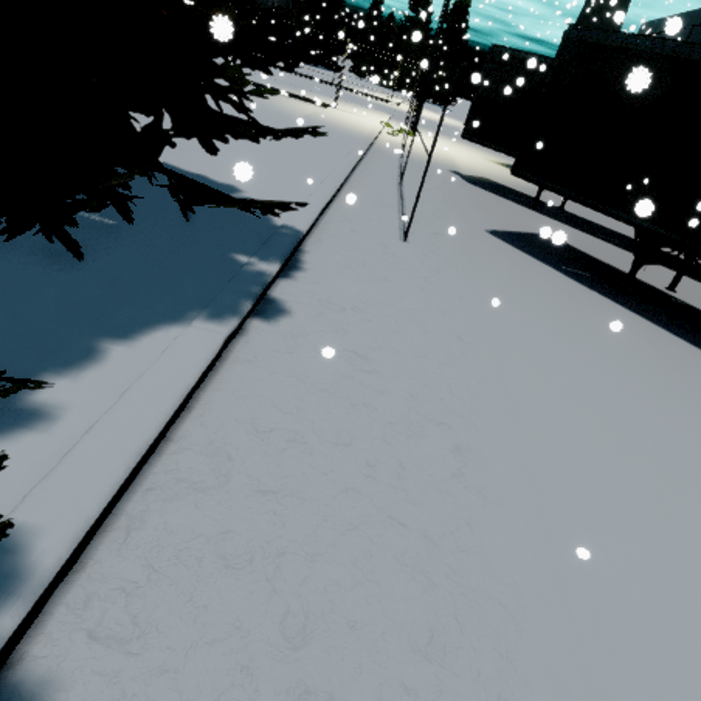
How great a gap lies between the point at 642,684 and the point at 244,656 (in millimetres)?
2292

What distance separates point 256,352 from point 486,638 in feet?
9.67

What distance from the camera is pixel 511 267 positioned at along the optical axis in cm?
961

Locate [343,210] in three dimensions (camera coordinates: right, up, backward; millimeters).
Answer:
(-121, 2695, -9668)

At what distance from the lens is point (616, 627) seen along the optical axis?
3.05 m

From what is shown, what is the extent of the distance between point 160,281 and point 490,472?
361 centimetres

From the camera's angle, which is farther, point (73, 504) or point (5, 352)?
point (5, 352)

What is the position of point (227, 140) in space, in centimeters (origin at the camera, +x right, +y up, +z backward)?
(-118, 203, -493)

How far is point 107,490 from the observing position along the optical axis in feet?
8.95

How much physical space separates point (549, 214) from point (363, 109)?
17054mm

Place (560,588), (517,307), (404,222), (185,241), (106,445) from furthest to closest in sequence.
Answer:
(404,222) > (517,307) > (185,241) > (560,588) > (106,445)

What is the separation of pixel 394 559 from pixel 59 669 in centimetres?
174

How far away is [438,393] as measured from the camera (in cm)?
477

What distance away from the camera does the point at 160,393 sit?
350 cm

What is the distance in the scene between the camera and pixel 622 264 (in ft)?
40.9

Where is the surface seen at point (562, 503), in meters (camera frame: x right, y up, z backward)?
(1.74, -1.26, -3.97)

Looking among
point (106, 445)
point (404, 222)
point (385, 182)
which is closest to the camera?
point (106, 445)

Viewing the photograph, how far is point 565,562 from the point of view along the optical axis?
11.2ft

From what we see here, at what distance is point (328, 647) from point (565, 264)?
10380mm

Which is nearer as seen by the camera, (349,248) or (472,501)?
(472,501)

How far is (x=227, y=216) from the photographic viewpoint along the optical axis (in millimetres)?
7184

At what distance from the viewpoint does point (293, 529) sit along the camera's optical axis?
3002mm

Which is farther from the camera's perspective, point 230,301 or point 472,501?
point 230,301
